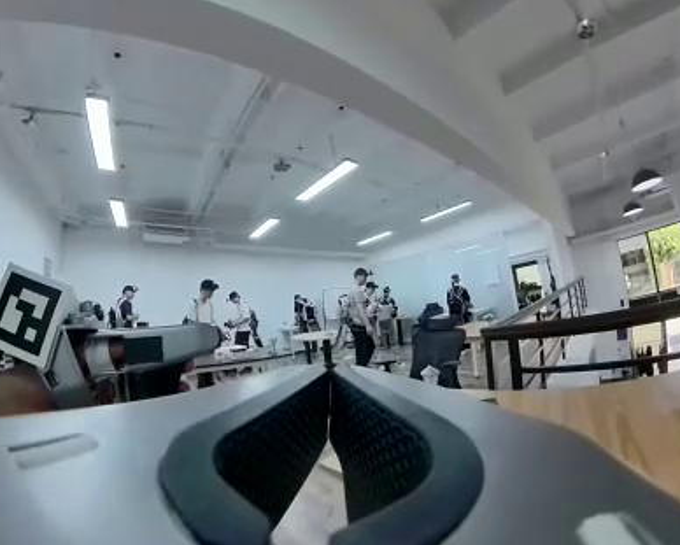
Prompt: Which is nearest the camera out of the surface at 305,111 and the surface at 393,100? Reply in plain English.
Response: The surface at 393,100, by the look of it.

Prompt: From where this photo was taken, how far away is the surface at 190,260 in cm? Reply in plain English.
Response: Close to 555 cm.

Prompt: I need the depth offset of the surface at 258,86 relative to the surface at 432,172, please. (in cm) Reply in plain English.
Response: About -291 cm.

